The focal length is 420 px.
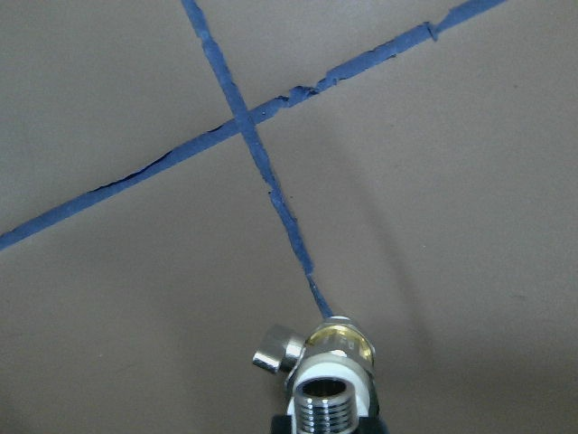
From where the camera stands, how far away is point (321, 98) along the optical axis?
25.8cm

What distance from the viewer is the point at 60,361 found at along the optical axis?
0.950 ft

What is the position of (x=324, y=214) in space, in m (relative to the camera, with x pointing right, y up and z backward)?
(0.021, 0.001, -0.260)

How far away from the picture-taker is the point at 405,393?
255 mm

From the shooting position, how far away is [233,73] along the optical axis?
0.873 ft

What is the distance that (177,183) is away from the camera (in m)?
0.273

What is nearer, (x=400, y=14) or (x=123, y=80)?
(x=400, y=14)

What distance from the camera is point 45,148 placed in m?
0.287

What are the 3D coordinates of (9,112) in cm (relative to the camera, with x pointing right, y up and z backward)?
(-19.6, 7.2, -29.0)

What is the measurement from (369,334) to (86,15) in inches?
11.01

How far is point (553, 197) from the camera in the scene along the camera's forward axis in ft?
0.790

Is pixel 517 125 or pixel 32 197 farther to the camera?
pixel 32 197

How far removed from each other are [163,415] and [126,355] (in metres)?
0.047

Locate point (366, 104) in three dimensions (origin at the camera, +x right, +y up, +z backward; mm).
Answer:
(46, 68, -254)

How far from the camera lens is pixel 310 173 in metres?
0.261

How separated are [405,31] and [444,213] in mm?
112

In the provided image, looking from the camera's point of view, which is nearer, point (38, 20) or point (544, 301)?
point (544, 301)

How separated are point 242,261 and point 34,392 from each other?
0.587 ft

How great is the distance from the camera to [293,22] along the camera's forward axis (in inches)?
10.22

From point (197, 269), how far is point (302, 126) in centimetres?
11.5

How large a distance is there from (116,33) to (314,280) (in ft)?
0.686
